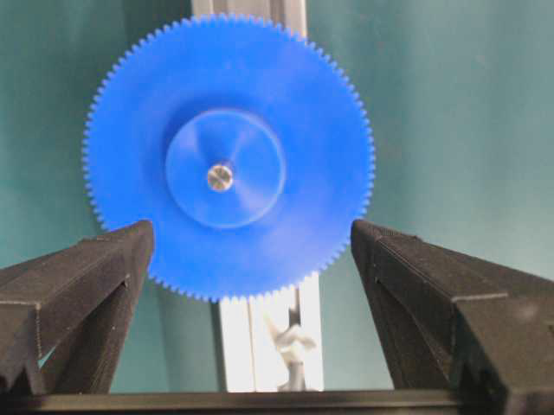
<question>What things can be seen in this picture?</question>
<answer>A blue toothed wheel, a metal rail, dark gripper jaws and a green surface</answer>
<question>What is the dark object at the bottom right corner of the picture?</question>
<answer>One of the gripper's jaws</answer>
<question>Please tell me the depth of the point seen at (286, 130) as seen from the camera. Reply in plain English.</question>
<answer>The estimated depth of the point seen at (286, 130) from the camera is 0.283 m.</answer>
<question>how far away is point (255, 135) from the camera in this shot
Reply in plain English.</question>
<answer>The depth at point (255, 135) is 0.277 m.</answer>
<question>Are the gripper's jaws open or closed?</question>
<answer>The gripper's jaws are open.</answer>
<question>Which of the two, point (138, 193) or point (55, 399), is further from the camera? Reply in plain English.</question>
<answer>Of point (138, 193) and point (55, 399), the more distant from the viewpoint is point (138, 193).</answer>
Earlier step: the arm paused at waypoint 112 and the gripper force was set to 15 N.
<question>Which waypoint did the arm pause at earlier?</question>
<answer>Waypoint 112</answer>
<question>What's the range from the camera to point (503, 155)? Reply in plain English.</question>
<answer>Measured from the camera, point (503, 155) is 0.332 m away.</answer>
